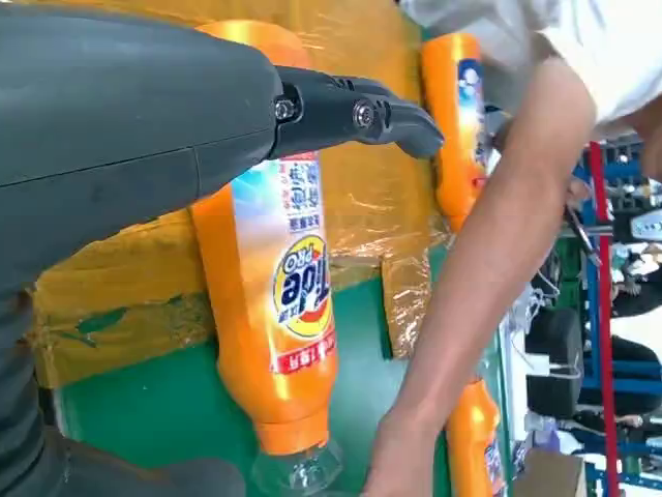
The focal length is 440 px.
**Question:** I'm trying to tell which is farther from the camera, pixel (40, 363) or pixel (268, 445).
**Answer:** pixel (268, 445)

**Question:** What's the distance from my viewpoint to pixel (213, 327), in cm? Just the number.
**Answer:** 30.7

**Question:** what is distance of pixel (323, 315) to the camera
Give it in cm. Just the number.
**Answer:** 29.2

**Question:** the depth at pixel (279, 292), in cm? Just the number.
**Answer:** 26.7

**Question:** Find the real distance, not the image one, between pixel (99, 435) and pixel (279, 292). Give it in cm. Just the number.
**Answer:** 12.3

